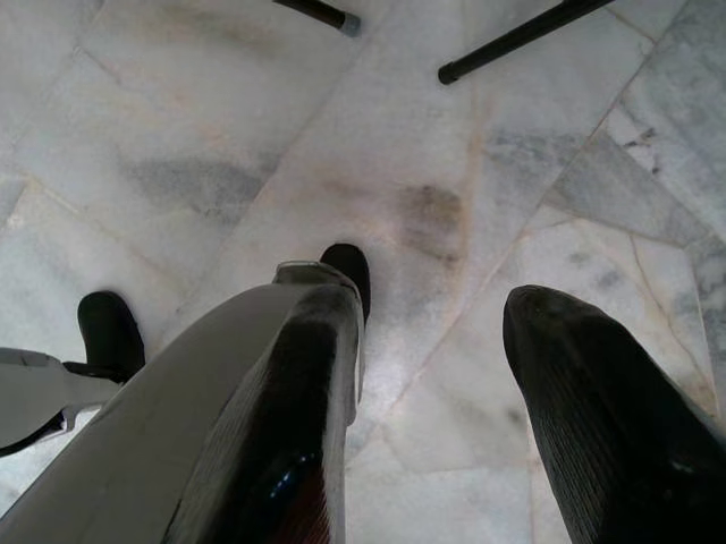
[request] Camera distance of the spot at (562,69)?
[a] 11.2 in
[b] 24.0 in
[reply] b
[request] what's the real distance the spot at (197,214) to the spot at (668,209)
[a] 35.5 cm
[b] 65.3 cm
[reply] b
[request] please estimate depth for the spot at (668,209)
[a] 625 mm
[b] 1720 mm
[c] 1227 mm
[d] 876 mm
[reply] a
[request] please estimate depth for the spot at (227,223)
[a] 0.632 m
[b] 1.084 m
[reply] a
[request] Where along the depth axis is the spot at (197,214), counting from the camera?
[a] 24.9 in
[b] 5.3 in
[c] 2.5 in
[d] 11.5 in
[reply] a
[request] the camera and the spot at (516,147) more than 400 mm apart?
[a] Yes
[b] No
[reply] a
